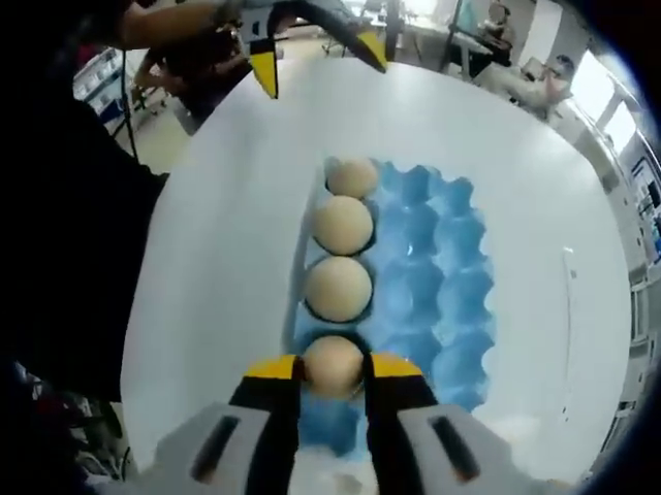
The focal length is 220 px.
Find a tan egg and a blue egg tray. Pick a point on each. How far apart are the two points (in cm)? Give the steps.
Tan egg: pixel (354, 177), depth ≈ 15.4 cm
Blue egg tray: pixel (426, 315), depth ≈ 13.2 cm
Difference across the image ≈ 10.8 cm
Depth difference = 15.4 − 13.2 = 2.2 cm
Straight-line distance = √(difference across the image² + depth difference²) = √(10.8² + 2.2²) = 11.0 cm
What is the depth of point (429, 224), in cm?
15.5
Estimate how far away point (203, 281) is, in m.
0.17
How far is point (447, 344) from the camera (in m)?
0.12
